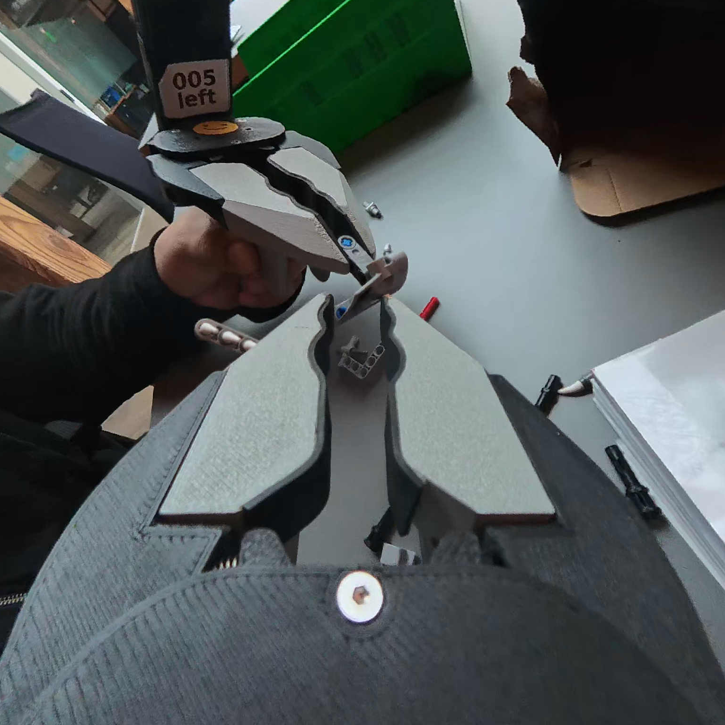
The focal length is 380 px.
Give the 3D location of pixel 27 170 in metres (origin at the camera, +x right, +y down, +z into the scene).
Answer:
(-3.014, -1.746, 3.269)

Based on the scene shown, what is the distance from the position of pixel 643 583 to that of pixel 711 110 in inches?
9.47

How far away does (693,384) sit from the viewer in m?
0.126

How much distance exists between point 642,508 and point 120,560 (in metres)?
0.149

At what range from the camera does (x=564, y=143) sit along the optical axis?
0.741 feet

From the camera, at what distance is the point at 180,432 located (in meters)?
0.079

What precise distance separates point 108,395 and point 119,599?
14.43 inches

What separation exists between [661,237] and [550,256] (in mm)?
46

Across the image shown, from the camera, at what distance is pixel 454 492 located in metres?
0.069

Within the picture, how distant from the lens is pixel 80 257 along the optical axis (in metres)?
0.908

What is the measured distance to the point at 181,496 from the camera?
0.068 meters

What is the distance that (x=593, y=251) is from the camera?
187 millimetres

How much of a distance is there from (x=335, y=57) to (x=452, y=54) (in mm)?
101

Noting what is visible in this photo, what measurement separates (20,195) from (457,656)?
4675mm

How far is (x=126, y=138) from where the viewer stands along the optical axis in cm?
124.8

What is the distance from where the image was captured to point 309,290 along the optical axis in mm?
308

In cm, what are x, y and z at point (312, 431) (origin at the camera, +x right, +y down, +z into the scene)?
(-1.0, 1.4, 8.0)

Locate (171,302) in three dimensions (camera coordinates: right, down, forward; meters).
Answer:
(-0.144, -0.047, 0.283)
